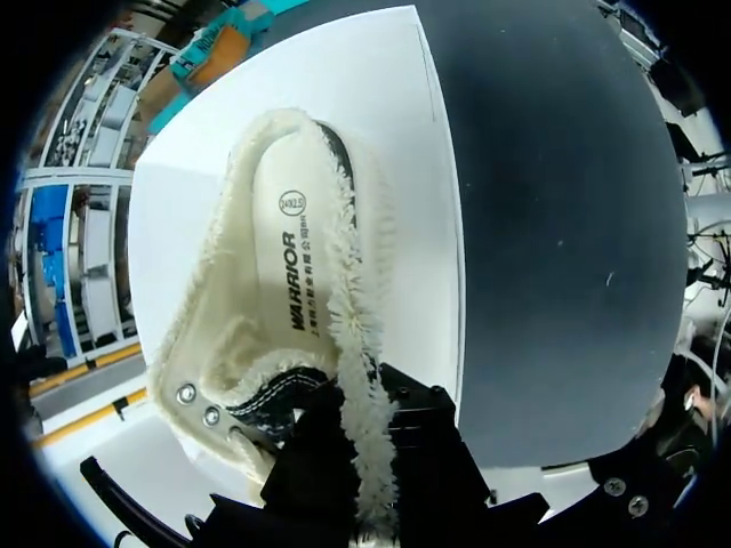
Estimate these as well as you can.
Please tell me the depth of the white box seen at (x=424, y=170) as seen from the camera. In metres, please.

It's about 0.201 m away.

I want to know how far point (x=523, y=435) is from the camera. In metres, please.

It's about 0.199 m away.

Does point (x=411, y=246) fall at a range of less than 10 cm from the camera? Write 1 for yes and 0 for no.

0

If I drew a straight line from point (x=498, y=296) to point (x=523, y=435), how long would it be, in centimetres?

They're about 18.1 cm apart.

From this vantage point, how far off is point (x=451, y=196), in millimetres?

Close to 198 mm.

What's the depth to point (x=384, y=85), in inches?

Depth: 7.7 in.

